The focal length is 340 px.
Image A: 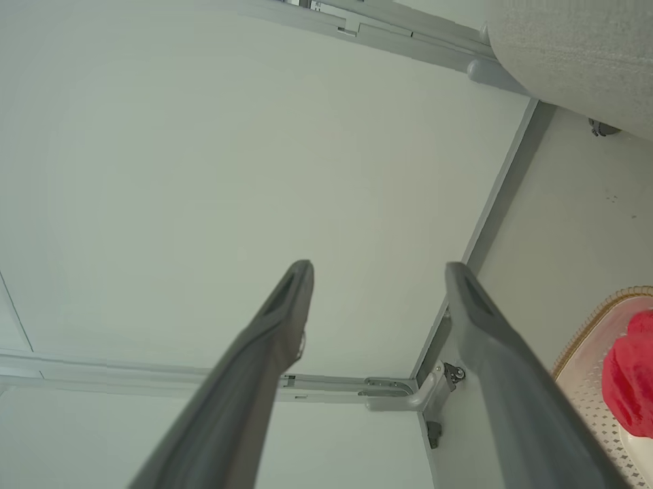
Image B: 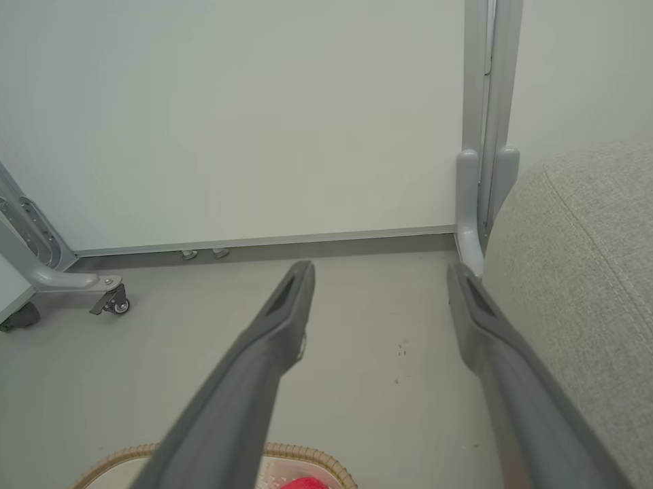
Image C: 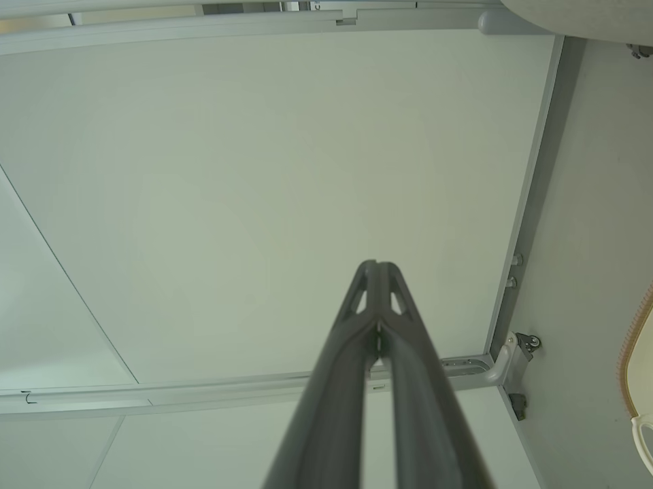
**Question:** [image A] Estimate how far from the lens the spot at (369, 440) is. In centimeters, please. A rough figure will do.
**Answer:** 93 cm

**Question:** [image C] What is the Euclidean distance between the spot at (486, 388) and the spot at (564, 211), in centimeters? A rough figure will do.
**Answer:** 58 cm

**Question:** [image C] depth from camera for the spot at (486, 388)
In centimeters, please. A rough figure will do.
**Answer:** 96 cm

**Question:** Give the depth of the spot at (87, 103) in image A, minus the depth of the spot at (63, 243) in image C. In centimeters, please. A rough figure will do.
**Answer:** -19 cm

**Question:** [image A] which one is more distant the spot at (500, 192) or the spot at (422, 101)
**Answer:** the spot at (500, 192)

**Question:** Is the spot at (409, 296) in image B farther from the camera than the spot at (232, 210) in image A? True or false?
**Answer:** false

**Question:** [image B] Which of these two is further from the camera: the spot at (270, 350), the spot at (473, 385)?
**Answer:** the spot at (473, 385)

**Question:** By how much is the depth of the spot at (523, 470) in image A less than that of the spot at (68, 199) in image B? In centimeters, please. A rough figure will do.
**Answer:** 75 cm

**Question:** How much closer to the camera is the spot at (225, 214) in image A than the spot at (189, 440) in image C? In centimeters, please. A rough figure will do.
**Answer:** 20 cm

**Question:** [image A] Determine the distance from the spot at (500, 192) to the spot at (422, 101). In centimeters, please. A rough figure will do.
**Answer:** 35 cm

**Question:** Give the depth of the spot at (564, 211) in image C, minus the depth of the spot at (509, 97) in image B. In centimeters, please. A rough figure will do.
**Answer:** 21 cm

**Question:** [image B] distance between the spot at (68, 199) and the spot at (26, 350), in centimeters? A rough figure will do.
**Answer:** 33 cm

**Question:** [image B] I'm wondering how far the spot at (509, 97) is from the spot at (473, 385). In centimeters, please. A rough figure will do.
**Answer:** 46 cm

